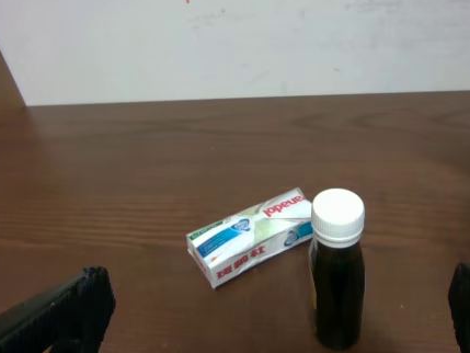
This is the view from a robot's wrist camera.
Before grasping, the arm should get the white cap at x=339, y=206 into the image centre. Should the camera yaw right or left?
right
If the white cap at x=339, y=206 were slid sideways to the nearer side edge of the photo, which edge would it reach, right or left?
right
In a Cartesian frame with y pointing up over the image, would subtracting the y of the bottle at x=336, y=263 from the y of the white cap at x=339, y=206 give a positive or negative number?
positive
